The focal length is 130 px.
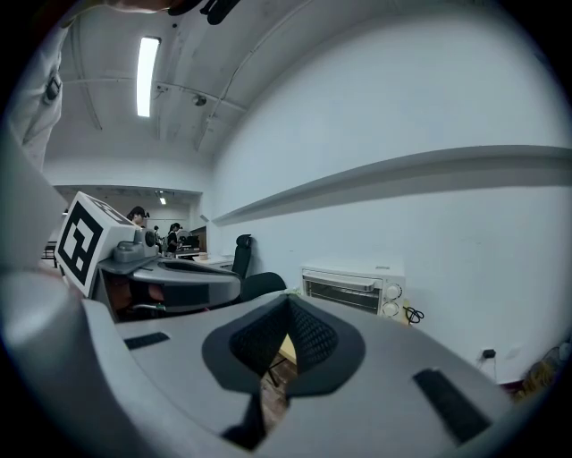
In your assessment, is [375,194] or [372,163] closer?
[372,163]

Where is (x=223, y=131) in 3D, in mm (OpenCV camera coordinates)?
(-1323, -1951, 2211)

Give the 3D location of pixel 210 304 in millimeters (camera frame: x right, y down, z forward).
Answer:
(-70, 67, 100)

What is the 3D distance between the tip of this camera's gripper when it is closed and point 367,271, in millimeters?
450

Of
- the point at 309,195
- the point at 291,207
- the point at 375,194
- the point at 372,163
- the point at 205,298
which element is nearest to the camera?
the point at 205,298

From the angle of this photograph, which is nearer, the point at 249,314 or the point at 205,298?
the point at 249,314

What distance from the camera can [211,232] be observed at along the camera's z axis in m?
2.87

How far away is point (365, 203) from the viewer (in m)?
0.80

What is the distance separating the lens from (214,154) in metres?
2.85

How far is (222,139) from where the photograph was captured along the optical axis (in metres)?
2.47

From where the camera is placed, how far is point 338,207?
942 mm

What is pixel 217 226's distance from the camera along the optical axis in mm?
2815

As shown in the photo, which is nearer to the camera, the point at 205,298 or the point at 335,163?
the point at 205,298

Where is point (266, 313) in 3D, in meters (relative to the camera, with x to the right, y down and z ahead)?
(-0.015, 0.056, 0.080)

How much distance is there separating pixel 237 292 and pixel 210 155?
12.865ft

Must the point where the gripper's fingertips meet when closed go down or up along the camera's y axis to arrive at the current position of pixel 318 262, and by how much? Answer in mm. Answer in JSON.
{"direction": "down", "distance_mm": 114}

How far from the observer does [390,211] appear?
0.70 m

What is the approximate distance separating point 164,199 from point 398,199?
6998 millimetres

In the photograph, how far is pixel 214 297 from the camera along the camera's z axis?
10.4 cm

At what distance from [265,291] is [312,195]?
935 millimetres

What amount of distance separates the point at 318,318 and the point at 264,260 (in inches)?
61.17

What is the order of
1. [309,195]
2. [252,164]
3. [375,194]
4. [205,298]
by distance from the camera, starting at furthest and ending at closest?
[252,164] > [309,195] > [375,194] > [205,298]

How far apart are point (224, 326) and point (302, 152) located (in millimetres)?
1122

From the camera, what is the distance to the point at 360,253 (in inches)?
32.53

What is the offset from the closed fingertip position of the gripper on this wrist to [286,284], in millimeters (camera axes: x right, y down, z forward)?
(-28, 511, 1207)

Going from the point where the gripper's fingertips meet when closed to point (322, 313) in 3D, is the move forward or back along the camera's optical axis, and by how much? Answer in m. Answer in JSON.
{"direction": "back", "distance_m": 0.029}

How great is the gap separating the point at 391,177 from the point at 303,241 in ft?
2.67
